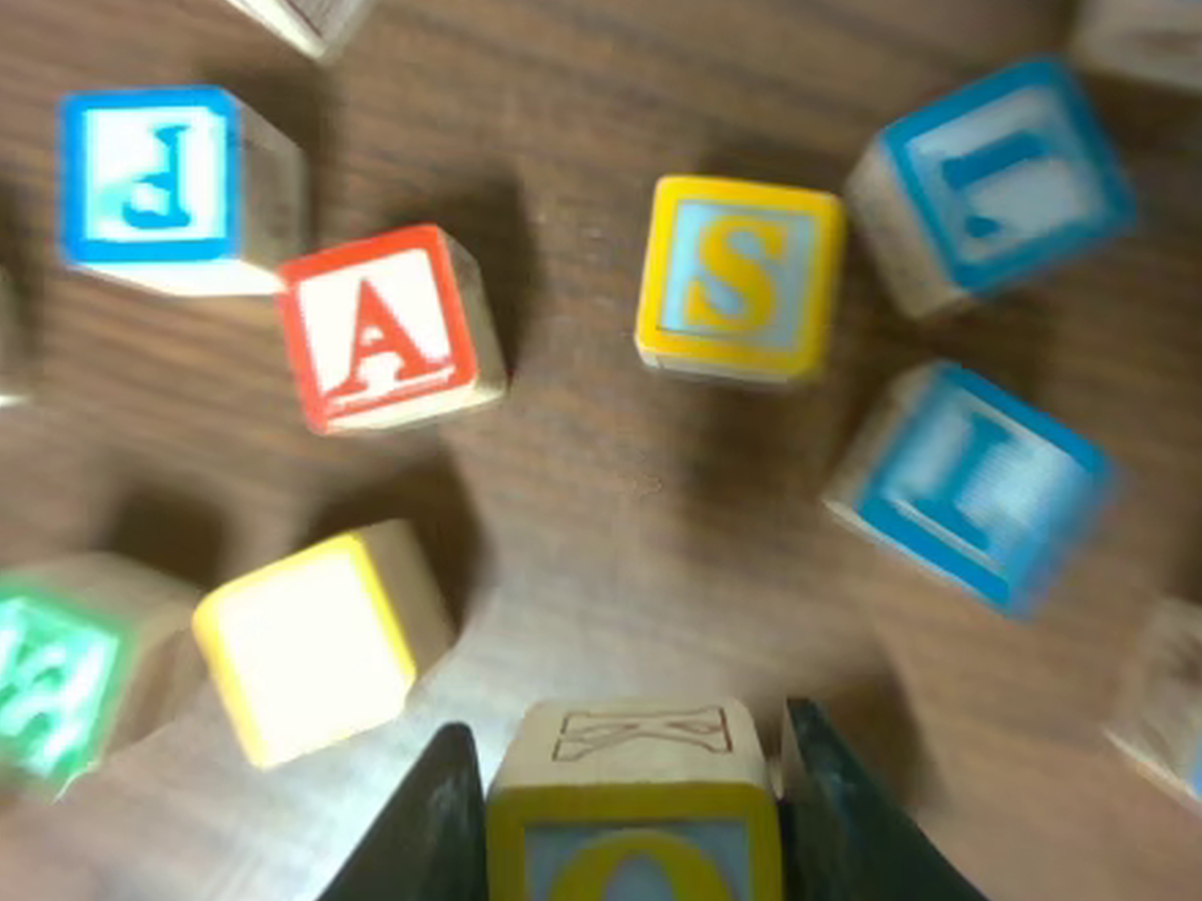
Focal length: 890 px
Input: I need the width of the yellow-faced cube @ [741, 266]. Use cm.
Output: The yellow-faced cube @ [741, 266] measures 3.1 cm across.
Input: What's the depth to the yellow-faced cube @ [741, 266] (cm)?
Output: Measured from the camera, the yellow-faced cube @ [741, 266] is 14.7 cm away.
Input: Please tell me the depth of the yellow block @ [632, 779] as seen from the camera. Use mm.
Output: Looking through the camera, the yellow block @ [632, 779] is about 79 mm away.
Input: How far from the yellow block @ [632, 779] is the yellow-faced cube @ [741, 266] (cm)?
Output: The vector from the yellow-faced cube @ [741, 266] to the yellow block @ [632, 779] has a length of 9.3 cm.
